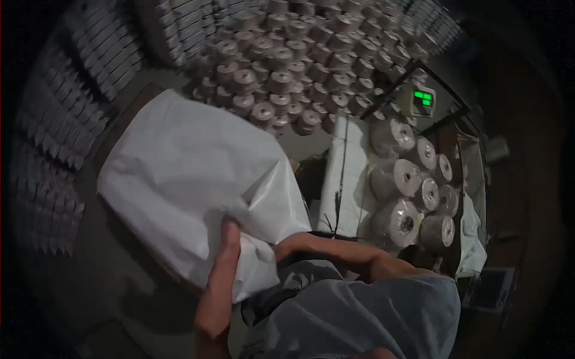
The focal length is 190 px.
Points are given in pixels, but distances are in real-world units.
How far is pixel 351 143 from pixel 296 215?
0.494 meters

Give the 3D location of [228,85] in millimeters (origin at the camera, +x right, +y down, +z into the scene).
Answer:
(-584, -872, 1450)

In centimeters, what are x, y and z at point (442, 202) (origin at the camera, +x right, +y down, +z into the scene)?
(83.7, 11.8, 77.8)

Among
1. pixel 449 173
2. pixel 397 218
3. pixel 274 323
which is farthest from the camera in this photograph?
pixel 449 173

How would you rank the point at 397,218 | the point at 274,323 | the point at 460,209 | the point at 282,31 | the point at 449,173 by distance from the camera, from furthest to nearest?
the point at 282,31
the point at 460,209
the point at 449,173
the point at 397,218
the point at 274,323

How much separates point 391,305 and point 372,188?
665 millimetres

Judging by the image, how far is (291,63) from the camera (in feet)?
4.594

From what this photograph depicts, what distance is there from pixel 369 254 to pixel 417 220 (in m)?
0.459

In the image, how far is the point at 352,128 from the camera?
877mm

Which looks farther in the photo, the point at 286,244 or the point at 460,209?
the point at 460,209

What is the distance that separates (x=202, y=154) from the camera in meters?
0.486

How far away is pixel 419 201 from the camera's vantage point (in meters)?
0.703

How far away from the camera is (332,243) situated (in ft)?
1.489

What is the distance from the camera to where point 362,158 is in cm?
86.0

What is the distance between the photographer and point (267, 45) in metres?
1.312

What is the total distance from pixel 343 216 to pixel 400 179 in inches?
11.64

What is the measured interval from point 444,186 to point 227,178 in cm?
108.3

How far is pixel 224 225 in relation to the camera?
0.411 metres

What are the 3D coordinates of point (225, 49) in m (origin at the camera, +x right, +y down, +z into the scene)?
(-0.600, -1.179, 1.248)

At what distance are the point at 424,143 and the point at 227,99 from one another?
1523 mm

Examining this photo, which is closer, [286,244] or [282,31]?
[286,244]

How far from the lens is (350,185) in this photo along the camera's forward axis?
80.8 cm
